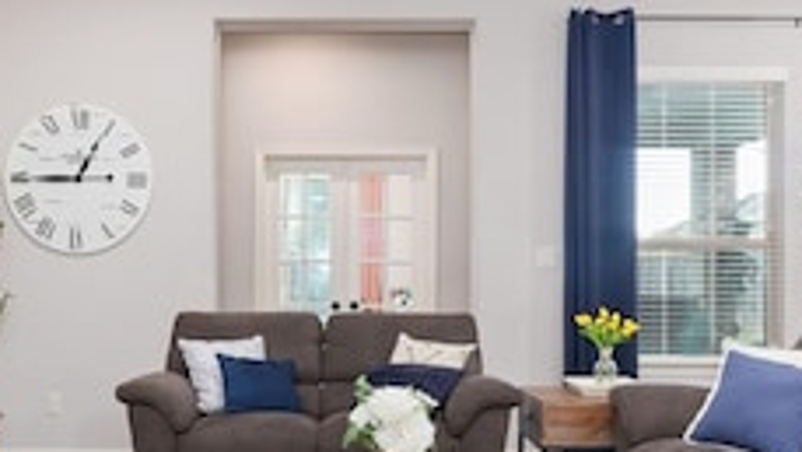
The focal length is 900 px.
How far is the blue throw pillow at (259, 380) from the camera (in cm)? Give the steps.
Edges: (221, 384), (298, 384)
Real span ≈ 35.3 cm
Span in pixels = 298 - 221 = 77 px
Distance = focal length * real span / span in pixels = 900 * 35.3 / 77 = 412.6 cm
